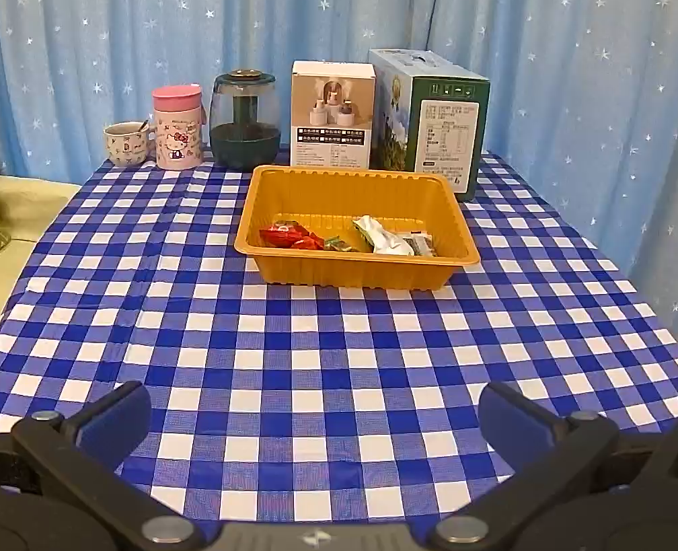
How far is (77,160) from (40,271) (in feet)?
2.82

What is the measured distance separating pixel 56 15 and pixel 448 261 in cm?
120.3

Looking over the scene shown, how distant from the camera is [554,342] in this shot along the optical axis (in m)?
0.53

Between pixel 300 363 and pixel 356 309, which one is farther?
pixel 356 309

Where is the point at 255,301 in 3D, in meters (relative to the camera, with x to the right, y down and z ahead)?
(-0.094, 0.029, 0.562)

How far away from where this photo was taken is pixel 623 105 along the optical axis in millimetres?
947

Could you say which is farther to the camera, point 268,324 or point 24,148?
point 24,148

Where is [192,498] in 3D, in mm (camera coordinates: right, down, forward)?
(-112, 174, 352)

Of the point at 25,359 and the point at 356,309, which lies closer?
the point at 25,359

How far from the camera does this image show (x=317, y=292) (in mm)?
582

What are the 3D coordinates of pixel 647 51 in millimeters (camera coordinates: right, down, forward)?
(692, -489, 881)

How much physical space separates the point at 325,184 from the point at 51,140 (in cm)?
100.6

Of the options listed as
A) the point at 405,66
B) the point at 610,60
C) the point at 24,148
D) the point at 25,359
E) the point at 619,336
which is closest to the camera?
the point at 25,359

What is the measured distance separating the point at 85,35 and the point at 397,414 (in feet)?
3.78

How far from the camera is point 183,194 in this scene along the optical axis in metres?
0.76

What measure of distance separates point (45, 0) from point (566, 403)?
4.715 feet

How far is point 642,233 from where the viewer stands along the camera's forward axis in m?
1.15

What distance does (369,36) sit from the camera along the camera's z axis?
2.919 feet

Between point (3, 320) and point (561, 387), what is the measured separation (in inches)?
24.73

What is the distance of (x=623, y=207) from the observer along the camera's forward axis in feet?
3.63

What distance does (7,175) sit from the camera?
4.256 ft

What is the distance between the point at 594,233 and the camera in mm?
1136

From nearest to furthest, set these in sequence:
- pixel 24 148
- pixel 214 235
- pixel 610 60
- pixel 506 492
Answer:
pixel 506 492
pixel 214 235
pixel 610 60
pixel 24 148
